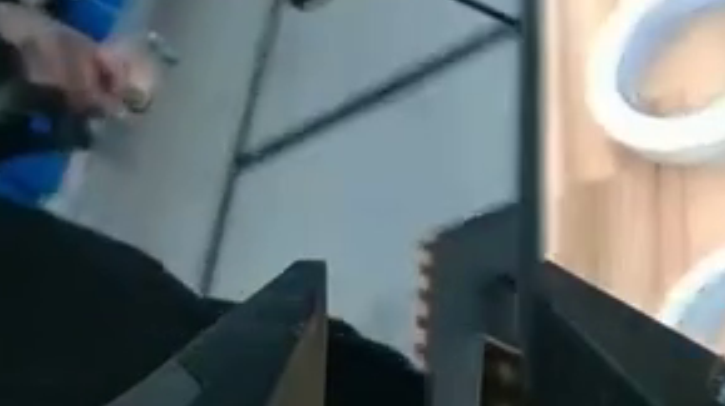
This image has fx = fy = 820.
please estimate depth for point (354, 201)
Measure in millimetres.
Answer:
approximately 2209 millimetres
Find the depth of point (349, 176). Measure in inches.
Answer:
approximately 89.7 inches
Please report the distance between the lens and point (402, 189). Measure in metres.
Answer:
approximately 2.075 metres
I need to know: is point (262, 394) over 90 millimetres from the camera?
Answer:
no
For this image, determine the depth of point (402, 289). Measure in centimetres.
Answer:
approximately 190.8 centimetres
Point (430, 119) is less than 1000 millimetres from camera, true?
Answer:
no
